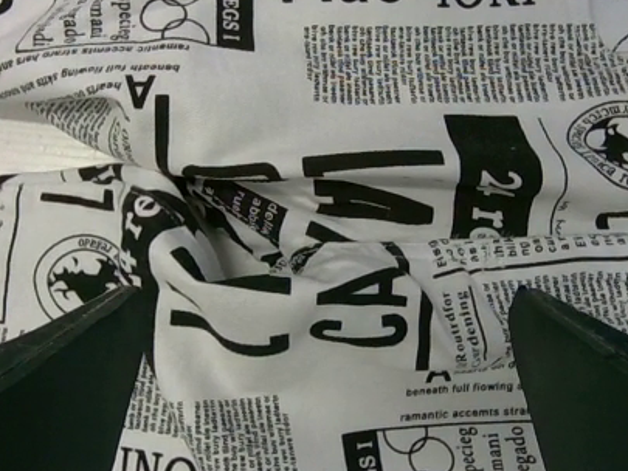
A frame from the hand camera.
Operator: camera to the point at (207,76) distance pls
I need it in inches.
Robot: 9.8 inches
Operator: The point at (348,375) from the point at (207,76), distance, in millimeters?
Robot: 141 millimeters
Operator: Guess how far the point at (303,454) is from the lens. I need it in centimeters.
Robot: 27.0 centimeters
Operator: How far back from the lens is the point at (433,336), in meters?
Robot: 0.256 meters
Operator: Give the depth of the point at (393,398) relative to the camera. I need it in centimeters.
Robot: 27.4 centimeters
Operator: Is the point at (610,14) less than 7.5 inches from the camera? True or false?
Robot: false
